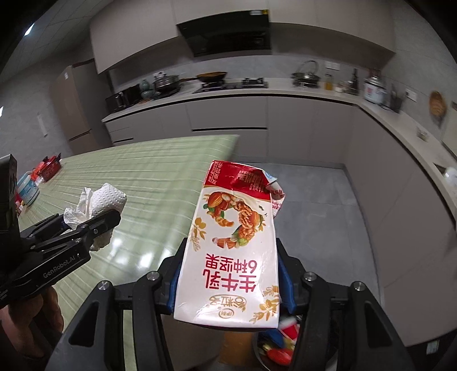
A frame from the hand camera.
* **width (the snack packet at pixel (x=227, y=281)):** 5 cm
* **the snack packet at pixel (x=227, y=281) range from camera:** 8 cm
